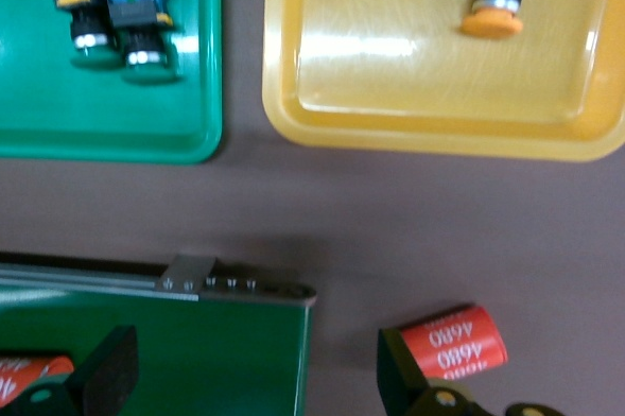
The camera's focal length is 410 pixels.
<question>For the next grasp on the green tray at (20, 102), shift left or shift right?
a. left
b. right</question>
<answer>a</answer>
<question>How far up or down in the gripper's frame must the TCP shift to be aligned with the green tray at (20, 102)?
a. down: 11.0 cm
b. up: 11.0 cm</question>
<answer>b</answer>
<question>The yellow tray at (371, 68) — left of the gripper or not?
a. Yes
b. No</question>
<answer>b</answer>
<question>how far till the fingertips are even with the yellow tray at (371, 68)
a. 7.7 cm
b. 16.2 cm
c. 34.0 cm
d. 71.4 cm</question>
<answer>b</answer>
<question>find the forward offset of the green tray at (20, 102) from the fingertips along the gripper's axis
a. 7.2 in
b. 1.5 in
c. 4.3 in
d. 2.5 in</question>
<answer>a</answer>
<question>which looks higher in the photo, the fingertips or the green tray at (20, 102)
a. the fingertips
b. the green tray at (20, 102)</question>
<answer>b</answer>
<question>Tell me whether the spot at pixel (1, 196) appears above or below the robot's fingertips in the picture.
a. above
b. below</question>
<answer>a</answer>
